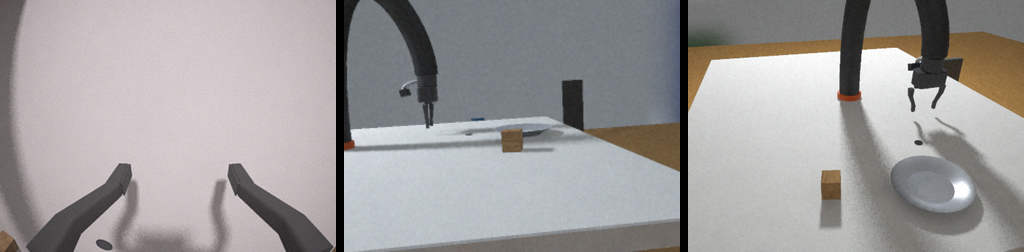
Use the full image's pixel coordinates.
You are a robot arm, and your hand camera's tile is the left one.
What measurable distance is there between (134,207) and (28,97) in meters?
0.155

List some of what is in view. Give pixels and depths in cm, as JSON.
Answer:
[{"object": "block", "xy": [10, 240], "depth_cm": 23.1}, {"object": "coin", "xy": [104, 244], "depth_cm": 19.1}]

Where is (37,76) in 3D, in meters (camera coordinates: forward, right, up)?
(0.135, -0.123, 0.045)

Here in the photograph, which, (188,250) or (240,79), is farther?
(188,250)

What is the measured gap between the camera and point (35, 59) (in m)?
0.130

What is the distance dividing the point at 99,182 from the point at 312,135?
8.20 inches

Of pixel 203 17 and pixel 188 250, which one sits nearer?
pixel 203 17

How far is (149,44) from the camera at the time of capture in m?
0.123

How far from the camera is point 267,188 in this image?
151mm

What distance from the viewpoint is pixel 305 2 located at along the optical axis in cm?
9.8

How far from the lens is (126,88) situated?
133mm

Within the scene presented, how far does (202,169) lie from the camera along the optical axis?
149 millimetres

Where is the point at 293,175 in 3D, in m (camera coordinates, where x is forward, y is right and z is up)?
(0.145, 0.124, -0.049)

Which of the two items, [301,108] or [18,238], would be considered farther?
[18,238]

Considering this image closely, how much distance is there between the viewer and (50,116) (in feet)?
0.478

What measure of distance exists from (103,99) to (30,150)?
0.114 metres

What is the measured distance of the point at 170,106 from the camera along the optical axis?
0.443 feet

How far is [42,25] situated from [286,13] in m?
0.211
